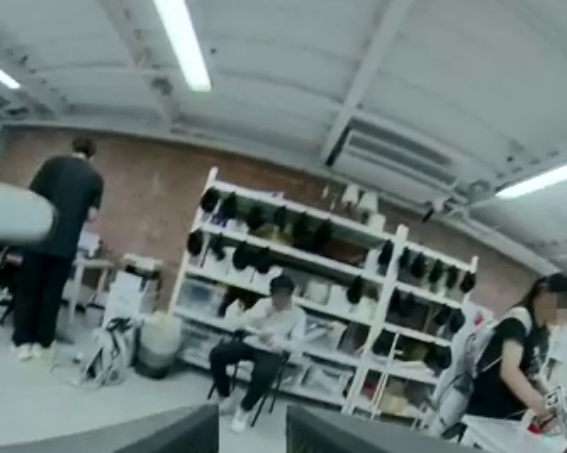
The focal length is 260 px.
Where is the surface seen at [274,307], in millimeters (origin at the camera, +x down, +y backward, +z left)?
(669, -2029, 70)

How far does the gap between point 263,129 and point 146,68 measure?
1528 mm

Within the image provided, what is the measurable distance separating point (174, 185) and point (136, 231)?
2.493 ft

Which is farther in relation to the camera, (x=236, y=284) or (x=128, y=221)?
(x=128, y=221)

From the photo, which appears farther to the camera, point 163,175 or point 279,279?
point 163,175

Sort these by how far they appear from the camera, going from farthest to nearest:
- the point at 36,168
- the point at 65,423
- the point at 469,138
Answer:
the point at 36,168
the point at 469,138
the point at 65,423

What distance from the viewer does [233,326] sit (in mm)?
2231

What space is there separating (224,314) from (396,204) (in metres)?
2.486

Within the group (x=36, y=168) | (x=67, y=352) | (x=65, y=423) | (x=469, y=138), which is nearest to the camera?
(x=65, y=423)

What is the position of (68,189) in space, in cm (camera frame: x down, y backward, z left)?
(-36.0, -158.1, 160.4)

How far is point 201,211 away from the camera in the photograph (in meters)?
2.437

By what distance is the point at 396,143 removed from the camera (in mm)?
2537

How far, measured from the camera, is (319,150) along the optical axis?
3.325 meters

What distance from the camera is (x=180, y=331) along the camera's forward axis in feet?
6.999

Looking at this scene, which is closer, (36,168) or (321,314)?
(321,314)

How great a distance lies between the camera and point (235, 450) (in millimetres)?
1240

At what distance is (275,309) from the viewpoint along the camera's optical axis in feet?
6.628

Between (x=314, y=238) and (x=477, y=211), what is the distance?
8.471ft

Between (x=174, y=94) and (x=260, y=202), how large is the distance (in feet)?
5.850

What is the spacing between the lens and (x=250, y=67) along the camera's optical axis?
7.541 ft

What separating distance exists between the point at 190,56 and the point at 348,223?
6.526 ft

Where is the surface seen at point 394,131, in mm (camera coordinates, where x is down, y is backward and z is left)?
(-960, -2481, -1096)

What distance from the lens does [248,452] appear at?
126.2 cm
